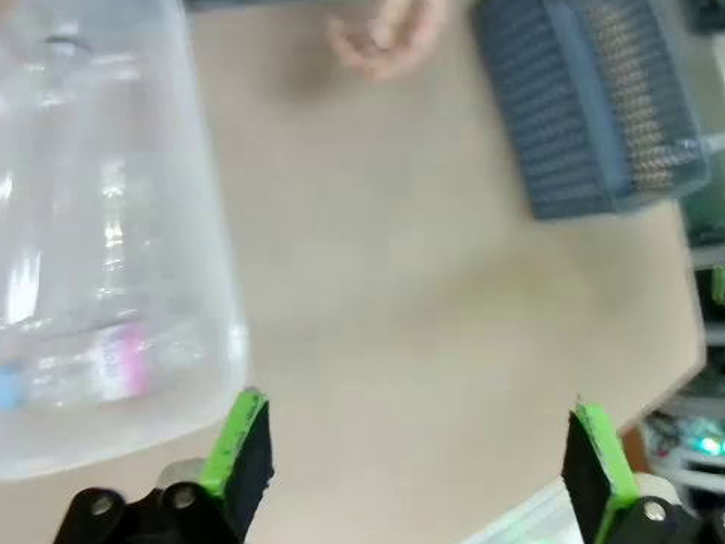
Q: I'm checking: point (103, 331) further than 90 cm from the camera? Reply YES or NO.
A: NO.
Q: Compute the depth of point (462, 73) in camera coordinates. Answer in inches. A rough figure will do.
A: 23 in.
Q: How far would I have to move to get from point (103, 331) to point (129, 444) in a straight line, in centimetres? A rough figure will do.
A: 9 cm.
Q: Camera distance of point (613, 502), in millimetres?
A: 94 mm.
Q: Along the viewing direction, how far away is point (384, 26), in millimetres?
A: 425 mm.
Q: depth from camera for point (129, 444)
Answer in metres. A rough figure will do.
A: 0.40 m.
